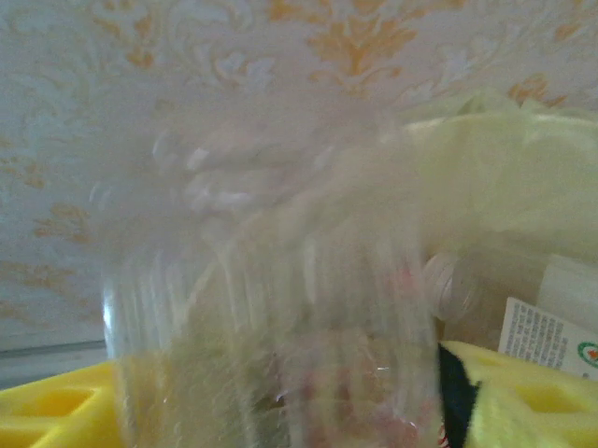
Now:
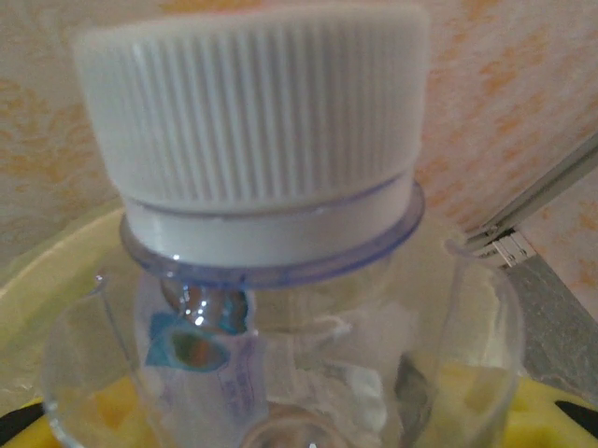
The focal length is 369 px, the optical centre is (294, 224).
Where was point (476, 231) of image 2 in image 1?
out of view
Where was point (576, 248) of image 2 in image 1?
out of view
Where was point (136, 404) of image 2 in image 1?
on the gripper
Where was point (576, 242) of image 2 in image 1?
out of view
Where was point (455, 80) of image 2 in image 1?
out of view
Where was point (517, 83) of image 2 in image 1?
out of view
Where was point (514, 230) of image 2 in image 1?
out of view
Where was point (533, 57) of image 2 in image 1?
out of view
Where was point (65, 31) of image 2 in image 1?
out of view
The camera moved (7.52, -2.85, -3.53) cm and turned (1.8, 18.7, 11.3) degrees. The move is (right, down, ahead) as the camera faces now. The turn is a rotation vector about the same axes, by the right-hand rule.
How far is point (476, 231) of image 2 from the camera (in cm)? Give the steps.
Same point in image 1: out of view, so can't triangulate
Depth by eye ≈ 64.8 cm
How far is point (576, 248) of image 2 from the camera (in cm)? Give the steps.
Same point in image 1: out of view, so can't triangulate
Depth by eye ≈ 57.5 cm
